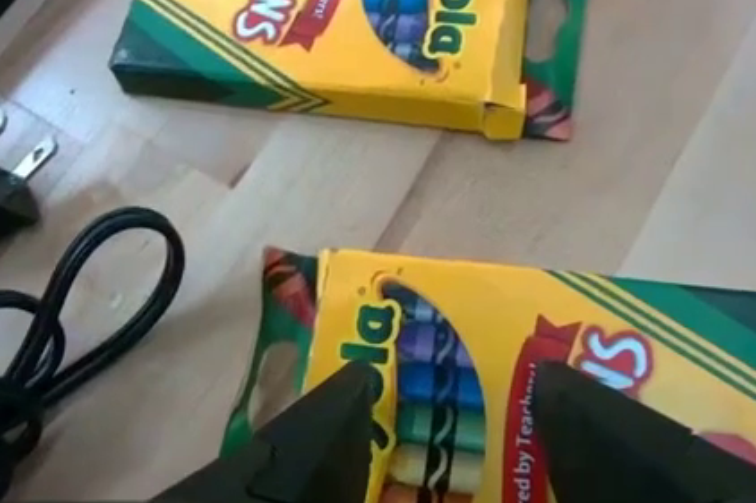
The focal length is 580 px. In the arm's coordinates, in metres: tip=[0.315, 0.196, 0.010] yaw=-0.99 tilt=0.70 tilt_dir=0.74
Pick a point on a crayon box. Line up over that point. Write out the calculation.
Crayon box: at (613, 353)
Spot straight below the gripper: (456, 384)
Offset right in the picture ≈ 0.029 m
Offset up in the picture ≈ 0.005 m
Picture right, in the arm's axes = (cos(yaw), sin(yaw)) = (cos(-0.99), sin(-0.99)) = (0.549, -0.836)
Picture up, in the arm's axes = (-sin(yaw), cos(yaw)) = (0.836, 0.549)
Move = offset right × picture right + offset up × picture up = 0.029 × (0.549, -0.836) + 0.005 × (0.836, 0.549) = (0.020, -0.021) m
Goal = tip + move = (0.315, 0.196) + (0.020, -0.021) = (0.335, 0.175) m
Length of the move = √(0.020² + (-0.021)²) = 0.029 m
Lined up already (within 0.02 m)? 0.029 ≥ 0.02, so no
